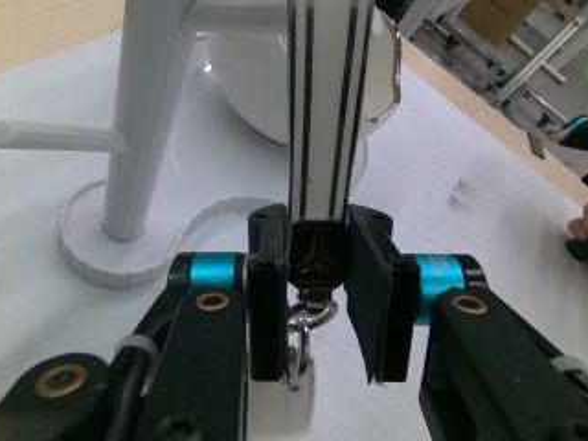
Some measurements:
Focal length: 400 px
farther from camera: the spot at pixel (x=90, y=282) or the spot at pixel (x=228, y=320)?
=> The spot at pixel (x=90, y=282).
The spot at pixel (x=100, y=92) is how far from the camera, in cm?
=> 24.8 centimetres.
Depth to the spot at pixel (x=473, y=103), please. Report lengths in cm.
=> 54.2 centimetres.
Distance of the spot at pixel (x=138, y=276) from the lens, in cm?
=> 18.8 centimetres.
depth of the spot at pixel (x=272, y=56)
Report lengths in cm.
=> 20.5 centimetres.
i need the depth for the spot at pixel (x=21, y=206)
Report lengths in cm.
=> 18.9 centimetres.
